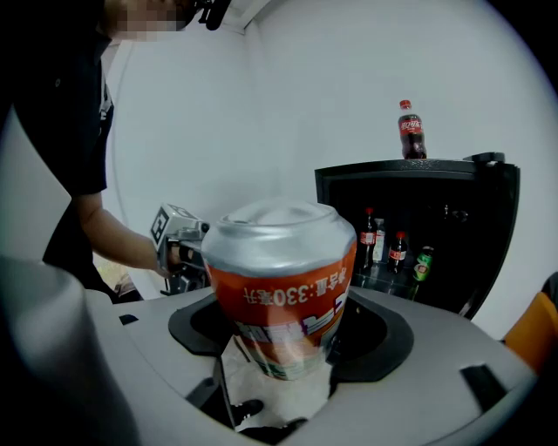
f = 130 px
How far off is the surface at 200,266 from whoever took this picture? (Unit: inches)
Close to 6.4 inches.
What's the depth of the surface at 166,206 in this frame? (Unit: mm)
Looks like 173 millimetres.
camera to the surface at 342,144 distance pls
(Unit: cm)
Roughly 57.9 centimetres from the viewpoint.
